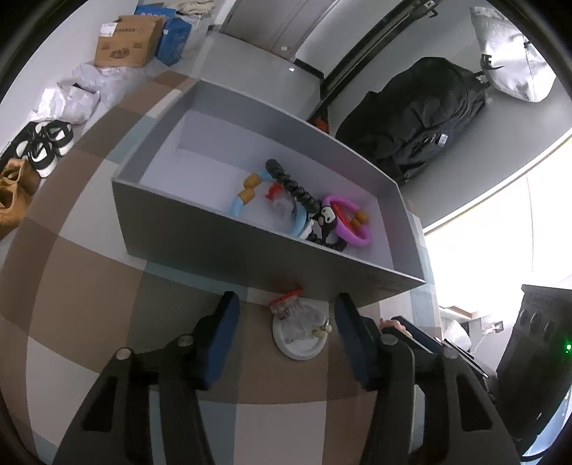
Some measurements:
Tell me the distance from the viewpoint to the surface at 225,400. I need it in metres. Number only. 0.093
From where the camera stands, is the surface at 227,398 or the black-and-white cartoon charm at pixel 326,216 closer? surface at 227,398
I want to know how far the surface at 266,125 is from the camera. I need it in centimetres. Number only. 13.4
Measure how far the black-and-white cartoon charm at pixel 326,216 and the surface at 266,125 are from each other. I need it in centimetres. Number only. 7.9
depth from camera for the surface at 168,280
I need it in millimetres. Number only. 107
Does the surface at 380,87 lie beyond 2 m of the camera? No
